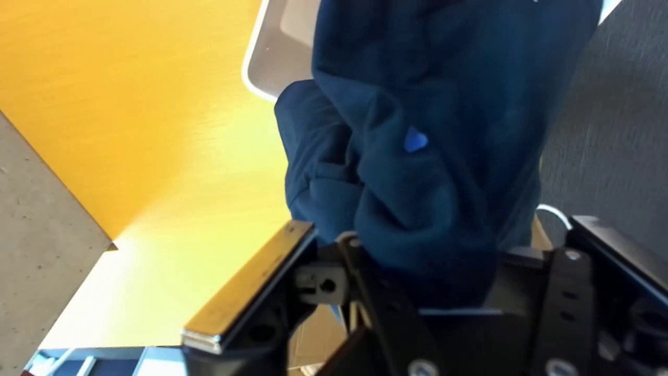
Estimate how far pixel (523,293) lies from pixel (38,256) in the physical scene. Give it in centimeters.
About 88.5 centimeters.
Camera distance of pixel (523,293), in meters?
I'd say 0.096 meters.
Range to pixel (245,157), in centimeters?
I'd estimate 69.3 centimeters.
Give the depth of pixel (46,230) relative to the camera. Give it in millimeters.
Somewhere near 743 millimeters.
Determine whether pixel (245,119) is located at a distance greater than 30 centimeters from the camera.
yep
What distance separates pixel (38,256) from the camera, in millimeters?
730 millimeters.
